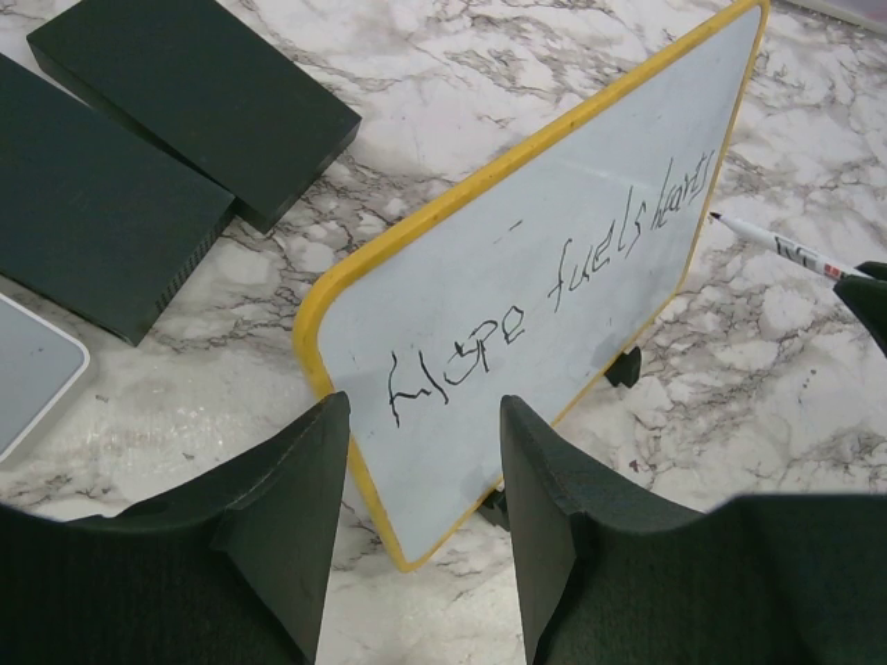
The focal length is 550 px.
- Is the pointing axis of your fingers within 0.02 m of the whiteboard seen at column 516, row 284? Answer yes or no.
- No.
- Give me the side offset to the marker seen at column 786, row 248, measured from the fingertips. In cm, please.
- 19.8 cm right.
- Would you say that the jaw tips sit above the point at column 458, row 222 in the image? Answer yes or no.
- No.
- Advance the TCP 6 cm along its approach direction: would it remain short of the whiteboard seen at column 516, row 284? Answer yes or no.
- Yes.
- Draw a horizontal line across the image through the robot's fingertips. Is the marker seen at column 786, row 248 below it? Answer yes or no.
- No.
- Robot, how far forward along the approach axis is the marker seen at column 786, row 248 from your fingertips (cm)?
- 15.2 cm.
